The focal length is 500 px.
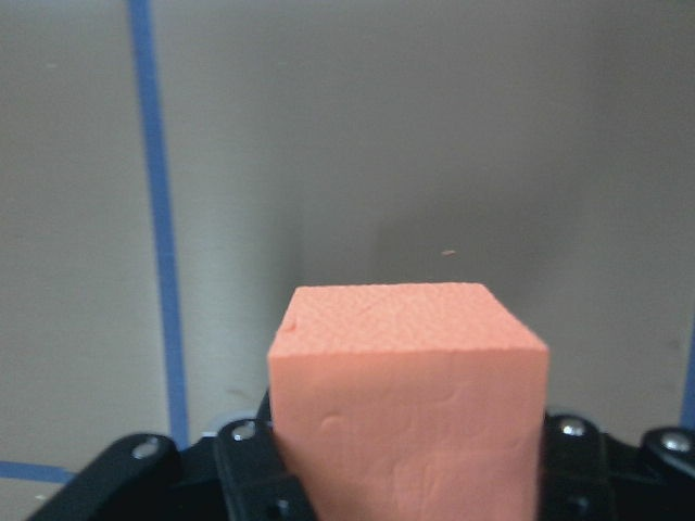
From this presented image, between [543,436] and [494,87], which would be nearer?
[543,436]

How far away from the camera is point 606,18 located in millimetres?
214

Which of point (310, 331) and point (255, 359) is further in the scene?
point (255, 359)

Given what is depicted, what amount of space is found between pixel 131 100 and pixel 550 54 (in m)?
0.194

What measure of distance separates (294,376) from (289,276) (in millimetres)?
144

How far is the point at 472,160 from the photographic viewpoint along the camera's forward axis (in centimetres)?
23.0

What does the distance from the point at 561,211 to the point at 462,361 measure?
14.9 centimetres

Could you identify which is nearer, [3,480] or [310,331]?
[310,331]

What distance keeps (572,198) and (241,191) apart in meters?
0.156

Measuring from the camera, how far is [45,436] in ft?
0.914

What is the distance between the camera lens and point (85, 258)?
0.260 m

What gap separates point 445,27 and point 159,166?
150mm

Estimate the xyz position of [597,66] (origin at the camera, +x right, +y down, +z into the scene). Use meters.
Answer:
(0.107, -0.084, 0.218)

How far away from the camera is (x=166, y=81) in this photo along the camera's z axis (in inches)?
9.34

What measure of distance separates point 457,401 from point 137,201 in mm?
201

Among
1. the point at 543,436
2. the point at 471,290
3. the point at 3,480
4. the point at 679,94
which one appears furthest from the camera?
the point at 3,480

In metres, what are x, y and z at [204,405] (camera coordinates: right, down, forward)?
(-0.078, 0.077, 0.265)

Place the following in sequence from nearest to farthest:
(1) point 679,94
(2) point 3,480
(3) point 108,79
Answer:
(1) point 679,94, (3) point 108,79, (2) point 3,480

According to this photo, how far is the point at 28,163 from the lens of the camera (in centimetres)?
25.4

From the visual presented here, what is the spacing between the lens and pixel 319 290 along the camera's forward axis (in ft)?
0.503

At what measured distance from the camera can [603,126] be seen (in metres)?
0.222

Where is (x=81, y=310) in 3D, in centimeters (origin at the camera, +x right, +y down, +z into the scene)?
(-14.3, 2.7, 26.5)

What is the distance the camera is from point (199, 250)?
0.253 m
